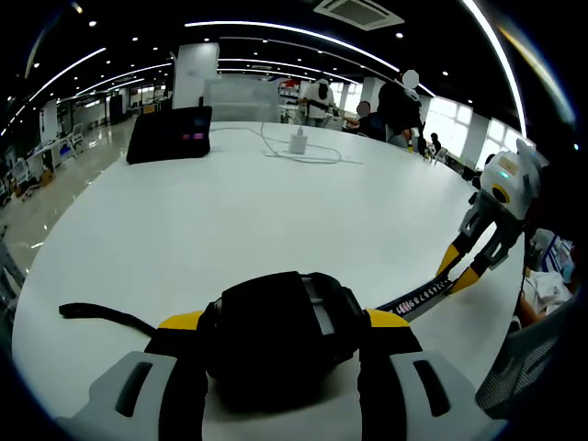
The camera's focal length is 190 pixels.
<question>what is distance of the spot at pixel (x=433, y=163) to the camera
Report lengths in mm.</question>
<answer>1067 mm</answer>
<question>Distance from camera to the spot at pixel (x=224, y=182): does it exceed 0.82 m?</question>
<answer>no</answer>
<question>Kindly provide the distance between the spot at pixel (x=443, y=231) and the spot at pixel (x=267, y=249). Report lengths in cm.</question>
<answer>36.6 cm</answer>
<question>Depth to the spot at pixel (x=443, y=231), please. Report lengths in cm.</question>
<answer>31.9 cm</answer>
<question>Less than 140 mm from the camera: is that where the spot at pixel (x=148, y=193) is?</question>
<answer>no</answer>
